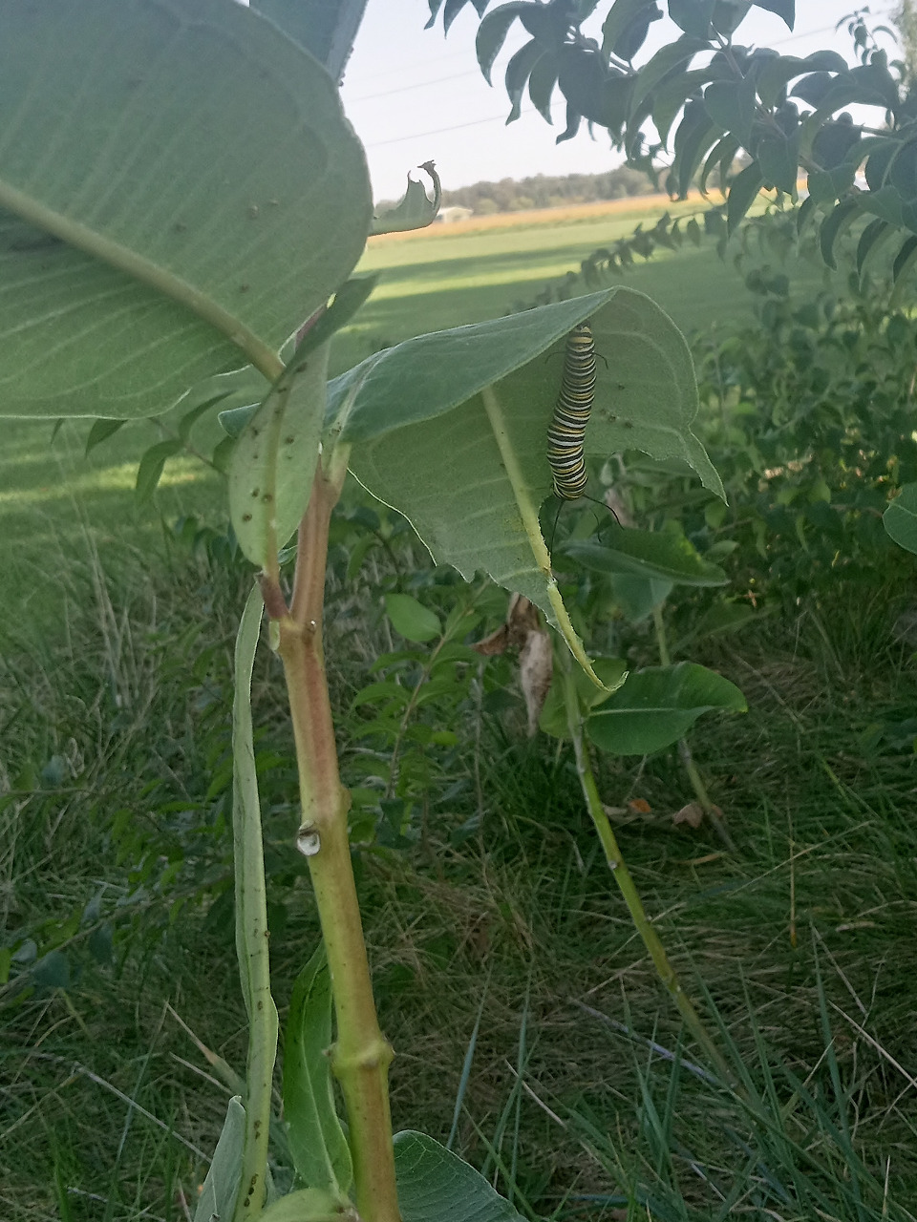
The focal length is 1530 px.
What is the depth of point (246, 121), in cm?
25.4
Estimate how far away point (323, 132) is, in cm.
25.6
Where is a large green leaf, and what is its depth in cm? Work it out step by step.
Location: (501, 419)
Edges: (361, 481), (688, 361)
Apparent size = √((688 - 361)² + (481 - 361)²) = 348 px
Real size ≈ 7.2 cm
Distance from the camera = focal length · real size / apparent size = 1530 · 7.2 / 348 = 31.7 cm
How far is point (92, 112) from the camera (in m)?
0.25
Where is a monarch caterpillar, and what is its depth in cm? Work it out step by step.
Location: (572, 420)
Edges: (550, 548), (580, 323)
Apparent size = √((580 - 550)² + (548 - 323)²) = 227 px
Real size ≈ 4.9 cm
Distance from the camera = focal length · real size / apparent size = 1530 · 4.9 / 227 = 33.0 cm
